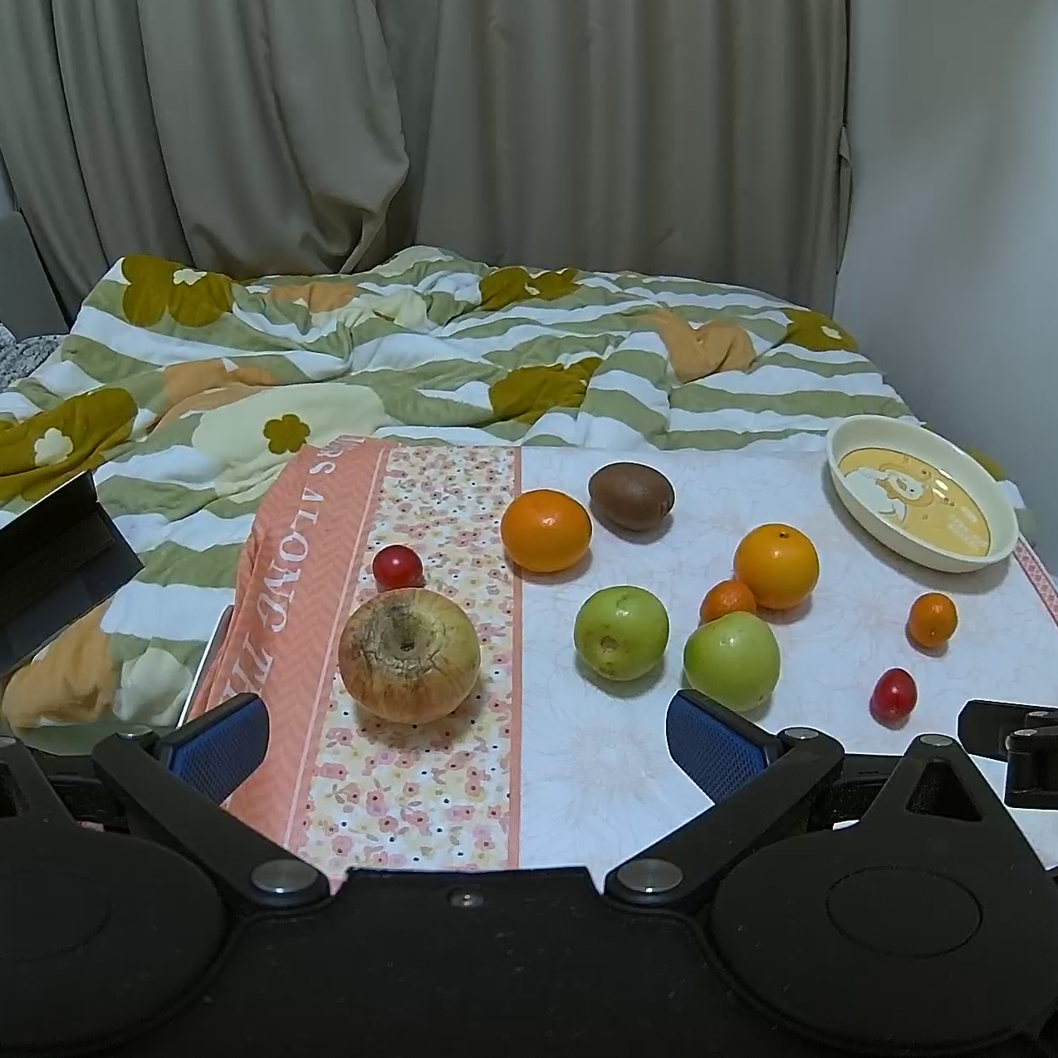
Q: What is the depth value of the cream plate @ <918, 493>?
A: 0.449 metres
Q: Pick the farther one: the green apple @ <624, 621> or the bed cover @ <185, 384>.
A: The bed cover
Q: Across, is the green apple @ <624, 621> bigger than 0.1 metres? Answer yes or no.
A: No
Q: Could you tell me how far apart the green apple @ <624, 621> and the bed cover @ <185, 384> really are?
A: 0.876 metres
